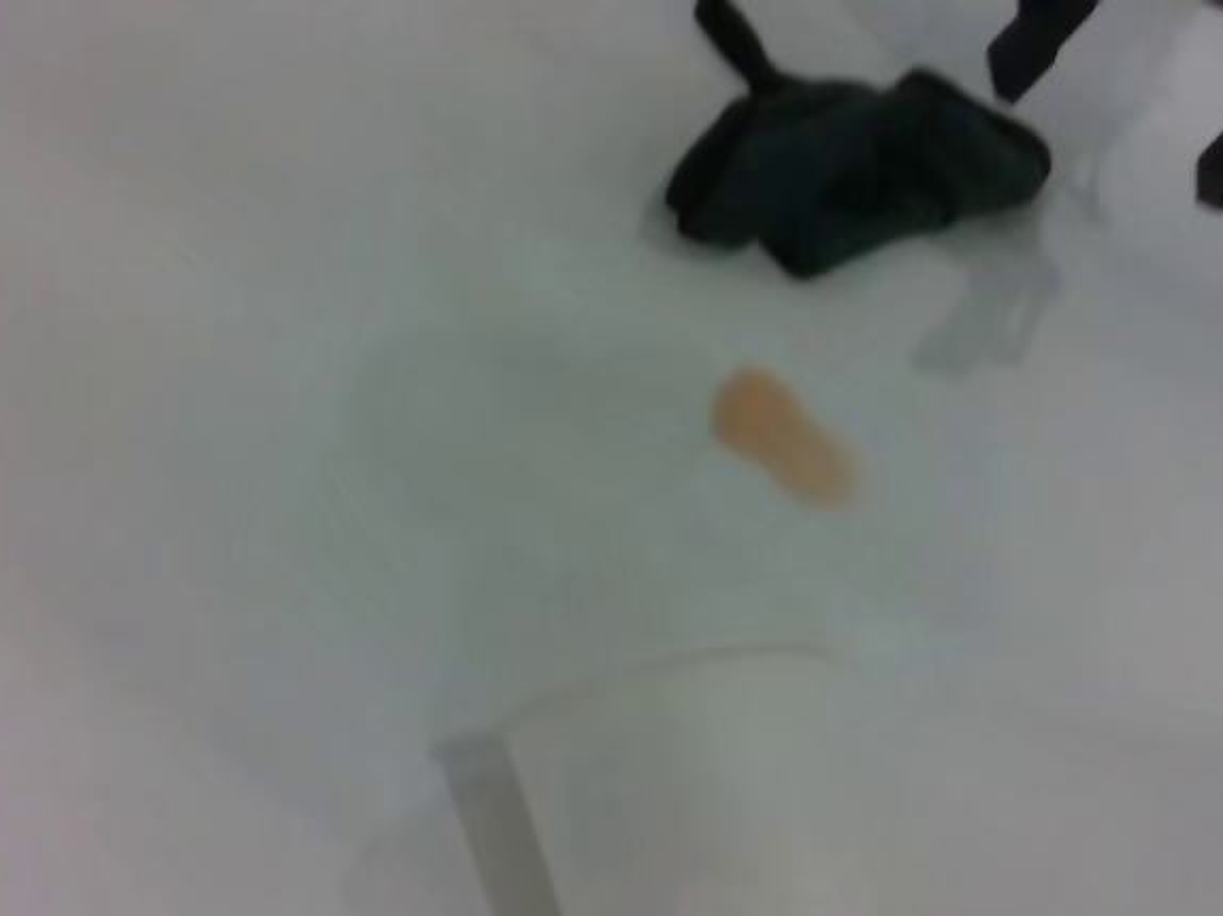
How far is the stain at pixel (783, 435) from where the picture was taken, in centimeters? 37.1cm
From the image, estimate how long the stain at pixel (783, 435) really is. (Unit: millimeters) 48mm
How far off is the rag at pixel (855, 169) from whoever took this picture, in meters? 0.403m
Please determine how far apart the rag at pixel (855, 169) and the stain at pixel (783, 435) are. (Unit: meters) 0.094m
